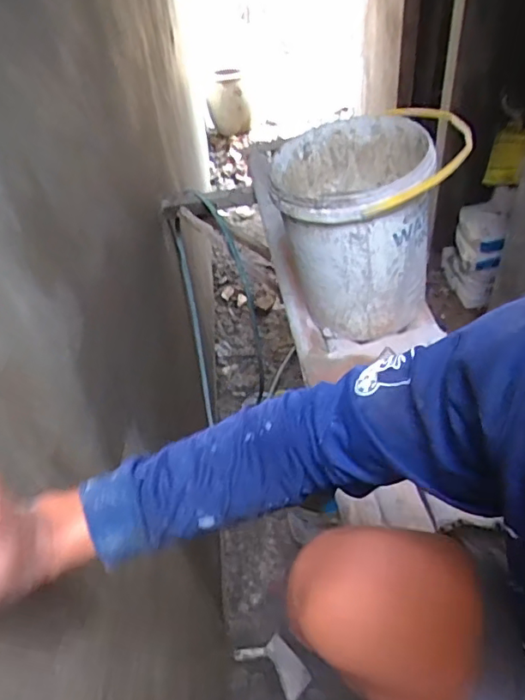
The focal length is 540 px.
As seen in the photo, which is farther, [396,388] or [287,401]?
[287,401]

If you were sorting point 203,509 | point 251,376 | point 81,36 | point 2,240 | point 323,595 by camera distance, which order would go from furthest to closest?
point 251,376, point 81,36, point 2,240, point 203,509, point 323,595

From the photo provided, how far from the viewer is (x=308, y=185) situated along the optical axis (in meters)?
1.126

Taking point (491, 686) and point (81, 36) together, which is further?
point (81, 36)

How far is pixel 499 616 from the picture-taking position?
0.435 meters

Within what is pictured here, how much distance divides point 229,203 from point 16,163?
3.735 feet

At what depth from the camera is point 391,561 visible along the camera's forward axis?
401mm

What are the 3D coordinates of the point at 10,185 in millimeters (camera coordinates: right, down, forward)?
(-302, -197, 647)

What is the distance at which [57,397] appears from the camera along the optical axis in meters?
0.712

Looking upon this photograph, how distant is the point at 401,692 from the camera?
15.26 inches

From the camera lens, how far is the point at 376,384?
1.340ft

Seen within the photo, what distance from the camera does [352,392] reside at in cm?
42.1

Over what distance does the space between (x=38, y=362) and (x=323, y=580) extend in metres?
0.462

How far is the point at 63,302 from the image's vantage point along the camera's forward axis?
0.793 metres

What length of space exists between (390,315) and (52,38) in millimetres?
794

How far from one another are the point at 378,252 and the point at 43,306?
1.899ft

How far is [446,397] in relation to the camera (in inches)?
13.13

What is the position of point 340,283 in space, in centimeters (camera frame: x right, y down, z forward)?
(15.1, -12.8, 103.9)

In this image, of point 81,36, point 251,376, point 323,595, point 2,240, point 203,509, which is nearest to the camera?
point 323,595

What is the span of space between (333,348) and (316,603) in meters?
0.827

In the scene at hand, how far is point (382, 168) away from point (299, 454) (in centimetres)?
87.8

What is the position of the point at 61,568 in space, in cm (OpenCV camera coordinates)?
(-15.0, 16.3, 40.3)

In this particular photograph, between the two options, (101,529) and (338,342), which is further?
(338,342)
